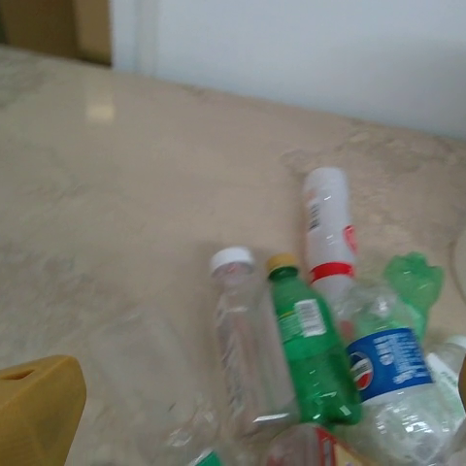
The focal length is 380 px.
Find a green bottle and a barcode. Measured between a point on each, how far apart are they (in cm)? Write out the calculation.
Green bottle: pixel (328, 397), depth ≈ 28.5 cm
Barcode: pixel (311, 319), depth ≈ 31.5 cm
Offset in the image plane ≈ 5.3 cm
Depth offset = 31.5 - 28.5 = 3.0 cm
Total distance = √(offset in the image plane² + depth offset²) = √(5.3² + 3.0²) = 6.1 cm
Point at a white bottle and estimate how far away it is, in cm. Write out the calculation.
Pixel: (330, 235)
Edge pixels: (306, 236), (353, 234)
Apparent size = √((353 - 306)² + (236 - 234)²) = 47 px
Physical size ≈ 5.1 cm
Distance from the camera = focal length · physical size / apparent size = 380 · 5.1 / 47 = 41.2 cm
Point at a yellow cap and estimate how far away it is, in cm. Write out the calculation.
Pixel: (284, 259)
Edge pixels: (265, 266), (295, 258)
Apparent size = √((295 - 265)² + (266 - 258)²) = 31 px
Physical size ≈ 3.0 cm
Distance from the camera = focal length · physical size / apparent size = 380 · 3.0 / 31 = 36.8 cm
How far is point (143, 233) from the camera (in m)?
0.398
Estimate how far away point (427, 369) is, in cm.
27.3
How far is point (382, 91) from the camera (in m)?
0.644
